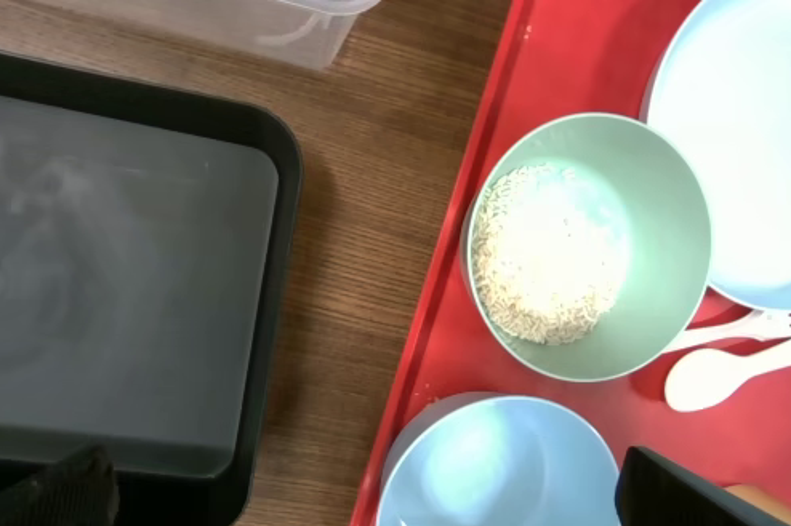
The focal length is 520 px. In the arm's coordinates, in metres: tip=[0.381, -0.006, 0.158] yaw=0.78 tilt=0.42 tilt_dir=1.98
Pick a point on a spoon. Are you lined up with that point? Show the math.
Spoon: pixel (710, 374)
Where the gripper would land: (315, 331)
Gap right in the picture ≈ 0.221 m
Gap up in the picture ≈ -0.026 m
Picture right, in the arm's axes = (cos(yaw), sin(yaw)) = (cos(0.78), sin(0.78)) = (0.711, 0.703)
Picture up, in the arm's axes = (-sin(yaw), cos(yaw)) = (-0.703, 0.711)
Move = gap right * picture right + gap up * picture up = 0.221 * (0.711, 0.703) + (-0.026) * (-0.703, 0.711) = (0.175, 0.137) m
New position = tip + move = (0.381, -0.006) + (0.175, 0.137) = (0.556, 0.131) m
Distance to move = sqrt(0.175^2 + 0.137^2) = 0.222 m
Lined up (within 0.02 m)? 0.222 >= 0.02, so no
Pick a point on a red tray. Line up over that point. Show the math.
Red tray: pixel (788, 440)
Where the gripper would land: (315, 331)
Gap right in the picture ≈ 0.287 m
Gap up in the picture ≈ -0.071 m
Picture right, in the arm's axes = (cos(yaw), sin(yaw)) = (cos(0.78), sin(0.78)) = (0.711, 0.703)
Picture up, in the arm's axes = (-sin(yaw), cos(yaw)) = (-0.703, 0.711)
Move = gap right * picture right + gap up * picture up = 0.287 * (0.711, 0.703) + (-0.071) * (-0.703, 0.711) = (0.254, 0.151) m
New position = tip + move = (0.381, -0.006) + (0.254, 0.151) = (0.635, 0.145) m
Distance to move = sqrt(0.254^2 + 0.151^2) = 0.295 m
Lined up already (within 0.02 m)? 0.295 >= 0.02, so no
